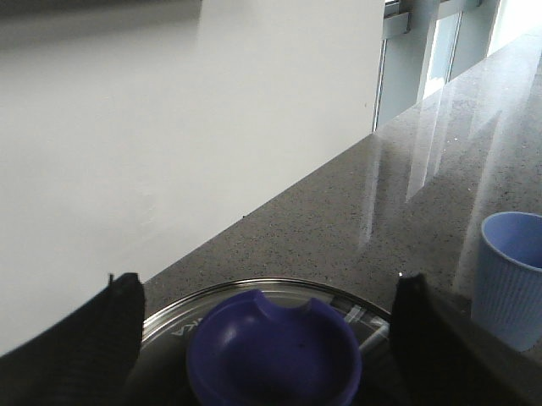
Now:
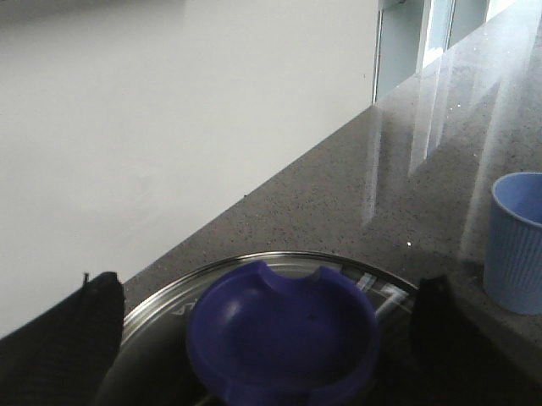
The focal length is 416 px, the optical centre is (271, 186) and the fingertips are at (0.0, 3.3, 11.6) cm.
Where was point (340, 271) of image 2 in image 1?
[331, 302]
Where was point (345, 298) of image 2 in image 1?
[332, 330]
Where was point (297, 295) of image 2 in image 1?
[289, 324]
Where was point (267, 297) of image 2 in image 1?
[261, 324]
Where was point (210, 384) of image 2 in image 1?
[206, 402]
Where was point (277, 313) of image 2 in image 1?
[269, 340]
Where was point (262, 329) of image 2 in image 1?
[256, 354]
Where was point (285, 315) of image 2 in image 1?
[277, 342]
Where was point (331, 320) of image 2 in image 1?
[319, 350]
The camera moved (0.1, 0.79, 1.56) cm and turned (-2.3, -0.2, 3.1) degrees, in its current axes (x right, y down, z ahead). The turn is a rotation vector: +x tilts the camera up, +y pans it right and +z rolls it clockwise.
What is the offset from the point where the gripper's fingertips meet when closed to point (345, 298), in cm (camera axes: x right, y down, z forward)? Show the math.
Same point in image 1: (332, 330)
Lens distortion: small
With the camera's turn undone = (332, 330) rotated by (2.3, 0.2, -3.1) degrees = (340, 308)
Parallax in y = 308 - 298 = 10 px
Pixels from centre = 308 - 186 = 122 px
Depth = (focal length · move down - pixels from centre · move ahead) / parallax = (416 · 0.79 - 122 · 1.56) / 10 = (328.64 - 190.32) / 10 = 138.32 / 10 = 13.8 cm
Right of the camera = (x - centre x) · depth / focal length = (345 - 271) · 13.8 / 416 = 2.5 cm
Down from the camera = (y - centre y) · depth / focal length = (298 - 186) · 13.8 / 416 = 3.7 cm
Offset = (right, down, depth) - fingertips = (2.5, 3.7, 13.8) - (0.0, 3.3, 11.6) = (2.5, 0.4, 2.2) cm
Would closing now pinch that exact spot? no
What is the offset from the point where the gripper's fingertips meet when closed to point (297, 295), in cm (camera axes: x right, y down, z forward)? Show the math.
Same point in image 1: (289, 324)
Lens distortion: small, but the parallax is too slight for a reliable depth
Estimated depth ≈ 15.3 cm
Right of the camera = (x - centre x) · depth / focal length = (297 - 271) · 15.3 / 416 = 1.0 cm
Down from the camera = (y - centre y) · depth / focal length = (295 - 186) · 15.3 / 416 = 4.0 cm
Offset = (right, down, depth) - fingertips = (1.0, 4.0, 15.3) - (0.0, 3.3, 11.6) = (1.0, 0.7, 3.7) cm
Would closing now pinch that exact spot? no
